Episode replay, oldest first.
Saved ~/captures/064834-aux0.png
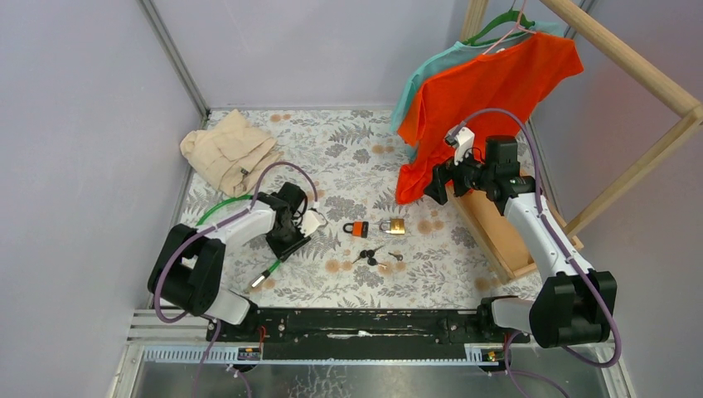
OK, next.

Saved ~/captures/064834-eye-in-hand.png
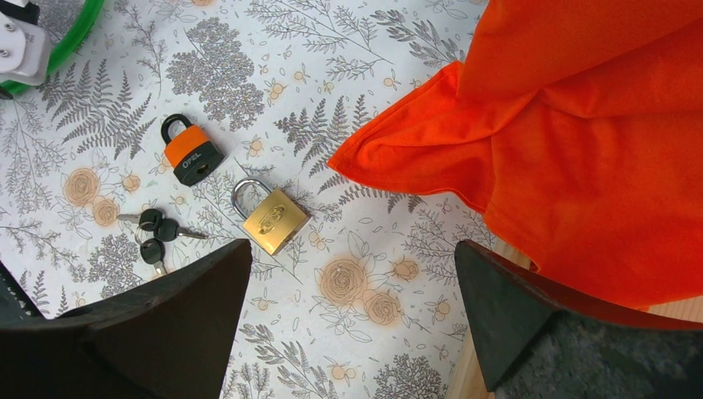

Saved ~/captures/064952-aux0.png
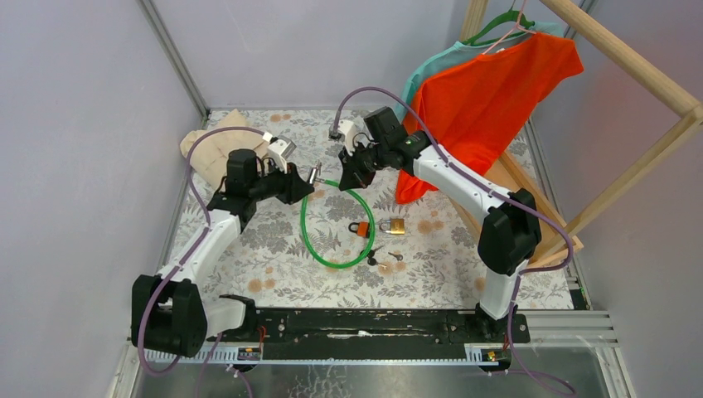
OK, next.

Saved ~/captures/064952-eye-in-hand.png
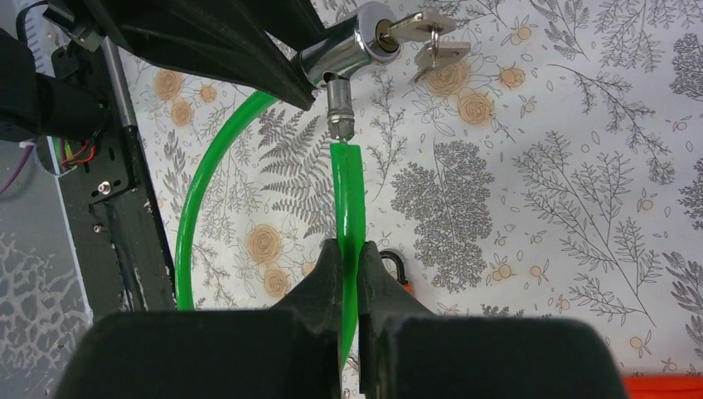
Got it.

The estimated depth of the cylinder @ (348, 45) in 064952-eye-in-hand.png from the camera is 0.128 meters.
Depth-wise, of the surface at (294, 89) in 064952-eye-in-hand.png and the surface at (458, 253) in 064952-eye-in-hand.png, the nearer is the surface at (294, 89) in 064952-eye-in-hand.png.
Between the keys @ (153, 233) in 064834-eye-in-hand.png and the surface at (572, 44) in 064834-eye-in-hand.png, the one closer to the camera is the surface at (572, 44) in 064834-eye-in-hand.png.
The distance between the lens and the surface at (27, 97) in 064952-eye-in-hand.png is 0.323 meters.
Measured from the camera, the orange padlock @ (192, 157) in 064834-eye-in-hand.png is 0.328 meters away.
